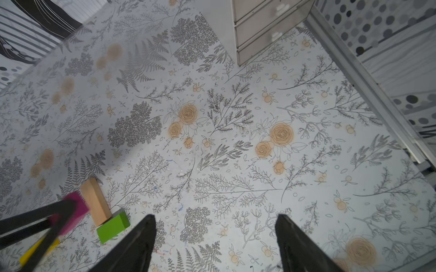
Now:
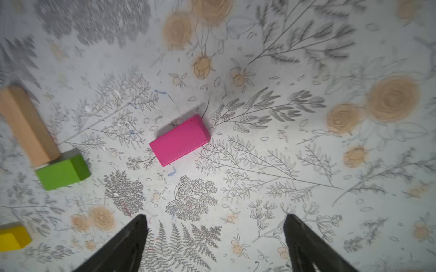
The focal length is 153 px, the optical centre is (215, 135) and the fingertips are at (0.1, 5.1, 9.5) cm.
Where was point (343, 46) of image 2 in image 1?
[249, 118]
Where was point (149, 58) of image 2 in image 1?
[162, 145]
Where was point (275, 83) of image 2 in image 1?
[224, 141]
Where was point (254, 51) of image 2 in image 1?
[211, 129]
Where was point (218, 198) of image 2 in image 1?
[212, 218]
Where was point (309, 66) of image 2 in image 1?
[237, 129]
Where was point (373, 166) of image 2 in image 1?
[291, 170]
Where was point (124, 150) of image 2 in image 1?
[151, 200]
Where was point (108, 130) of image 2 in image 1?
[141, 190]
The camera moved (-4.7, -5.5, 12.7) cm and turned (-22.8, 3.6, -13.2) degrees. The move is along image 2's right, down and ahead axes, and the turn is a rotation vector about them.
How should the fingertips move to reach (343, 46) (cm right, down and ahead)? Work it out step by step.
In image 1: (249, 118)
Lens distortion: small
Corrected for the turn = (249, 118) rotated by (22.8, -3.6, 13.2) degrees = (253, 60)
Parallax in x = 253 − 343 = -90 px
Pixels from centre = 253 − 215 = 38 px
Depth = (focal length × move right − pixels from centre × move ahead) ÷ parallax = (153 × (-4.7) − 38 × 12.7) ÷ (-90) = (-719.1 − 482.6) ÷ (-90) = -1201.7 ÷ (-90) = 13.4 cm
Right of the camera ≈ 11.2 cm
Down from the camera ≈ -7.4 cm
From the fingertips = (right, down, depth) − fingertips = (11.2, -7.4, 13.4) − (0.1, 5.1, 9.5) = (11.1, -12.5, 3.9) cm
Between the fingers? no
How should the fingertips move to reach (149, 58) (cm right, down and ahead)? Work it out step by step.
In image 1: (162, 145)
Lens distortion: small
Corrected for the turn = (162, 145) rotated by (22.8, -3.6, 13.2) degrees = (153, 67)
Parallax in y = 67 − 58 = 9 px, too small to triangulate
Depth by eye ≈ 15.8 cm
Right of the camera ≈ -6.8 cm
Down from the camera ≈ -7.5 cm
From the fingertips = (right, down, depth) − fingertips = (-6.8, -7.5, 15.8) − (0.1, 5.1, 9.5) = (-6.9, -12.6, 6.3) cm
Between the fingers? no
